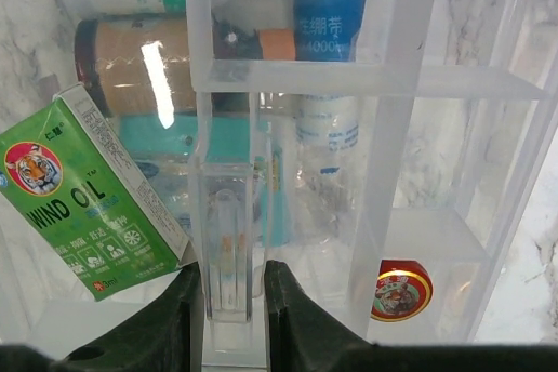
Looking at this picture, how long is the green-labelled packet?
1) 5.5 centimetres 2) 11.6 centimetres

1

From this photo, how wide is the green-labelled packet?
1) 11.5 centimetres 2) 7.7 centimetres 3) 3.4 centimetres 4) 5.1 centimetres

3

